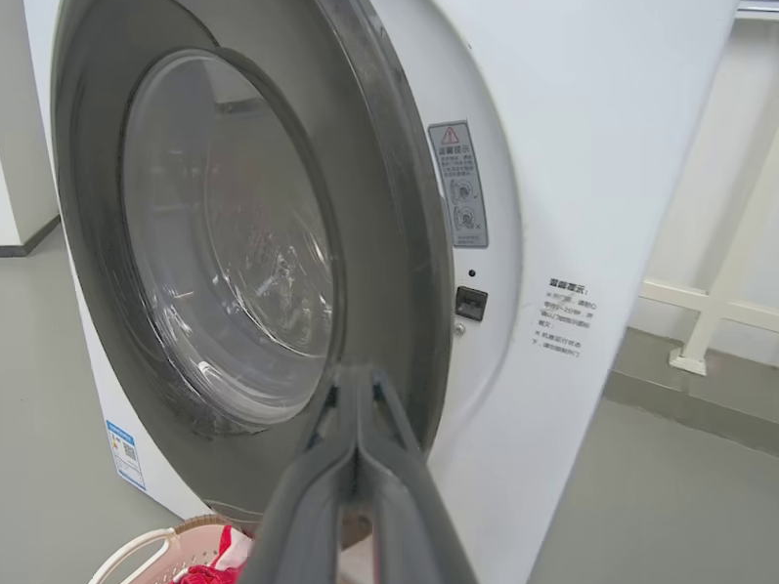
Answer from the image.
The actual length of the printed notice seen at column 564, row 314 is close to 5.0cm.
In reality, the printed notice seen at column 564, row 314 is 3.5cm wide.
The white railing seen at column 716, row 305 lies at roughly 110.2cm from the camera.
